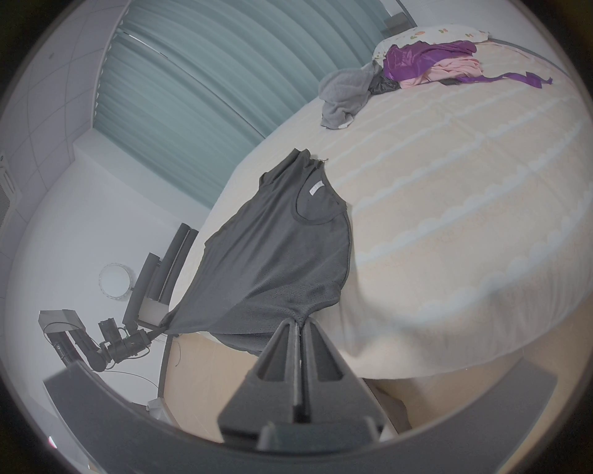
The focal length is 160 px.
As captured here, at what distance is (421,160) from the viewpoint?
170 mm

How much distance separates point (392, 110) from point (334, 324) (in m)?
0.426

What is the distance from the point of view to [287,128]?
0.859 m

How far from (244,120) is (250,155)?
478mm

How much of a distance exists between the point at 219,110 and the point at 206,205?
63.75 inches

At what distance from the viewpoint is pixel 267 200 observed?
40.4 cm

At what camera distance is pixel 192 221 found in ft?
7.398

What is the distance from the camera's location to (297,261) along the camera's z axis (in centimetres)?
21.4

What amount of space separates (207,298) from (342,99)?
0.641m

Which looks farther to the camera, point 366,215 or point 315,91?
point 315,91

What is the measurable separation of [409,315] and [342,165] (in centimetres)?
26.8

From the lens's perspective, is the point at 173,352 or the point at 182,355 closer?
the point at 182,355

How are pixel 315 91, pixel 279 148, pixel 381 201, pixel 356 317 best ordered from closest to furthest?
pixel 356 317, pixel 381 201, pixel 279 148, pixel 315 91

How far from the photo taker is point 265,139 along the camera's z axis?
3.975 ft

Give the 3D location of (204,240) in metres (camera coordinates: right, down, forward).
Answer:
(-0.477, 0.017, 0.766)

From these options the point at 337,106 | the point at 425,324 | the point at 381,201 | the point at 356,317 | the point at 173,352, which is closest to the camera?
the point at 425,324

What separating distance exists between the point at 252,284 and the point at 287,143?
2.064 ft

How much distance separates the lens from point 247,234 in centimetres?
38.2

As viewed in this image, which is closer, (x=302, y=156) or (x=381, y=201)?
(x=381, y=201)

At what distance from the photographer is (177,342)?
5.219 ft

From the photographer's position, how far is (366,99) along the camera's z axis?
0.360 meters

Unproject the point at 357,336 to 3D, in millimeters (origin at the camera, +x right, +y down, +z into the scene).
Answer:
(58, 94, 131)

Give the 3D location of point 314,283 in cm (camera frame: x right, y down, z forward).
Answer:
(2.1, 5.1, 17.2)
